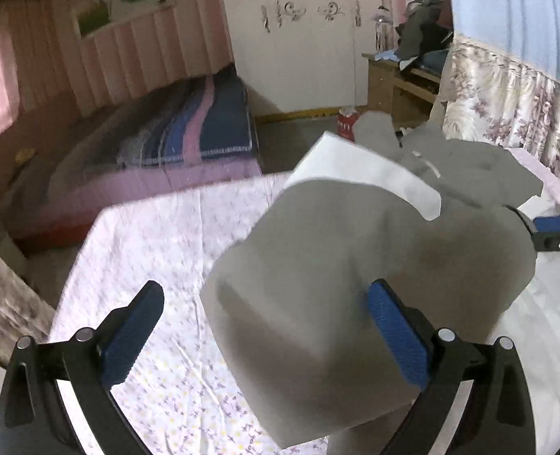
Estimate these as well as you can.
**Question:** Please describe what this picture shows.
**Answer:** The picture shows a gripper's dark fingers in front of a crumpled grey-brown cloth on a pale floral sheet, with a cushioned seat, white doors and a curtain in the background.

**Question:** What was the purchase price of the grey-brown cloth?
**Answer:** The photo cannot tell.

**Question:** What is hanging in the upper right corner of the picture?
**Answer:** It is a curtain with a light blue upper part and a floral pattern below.

**Question:** Which one's nearer, the pale floral sheet at (151, 245) or the point at (398, 83)? Reply in plain English.
**Answer:** The pale floral sheet is nearer the lens.

**Question:** Estimate the camera's range to the point at (208, 106). Reply in plain English.
**Answer:** Somewhere near 1.32 meters.

**Question:** I want to know how far the point at (224, 4) is from the camera. Reply in plain English.
**Answer:** Close to 1.47 meters.

**Question:** Does the point at (333, 33) fall at a range of less than 3 meters from the camera? Write 1 for yes and 0 for no.
**Answer:** 1

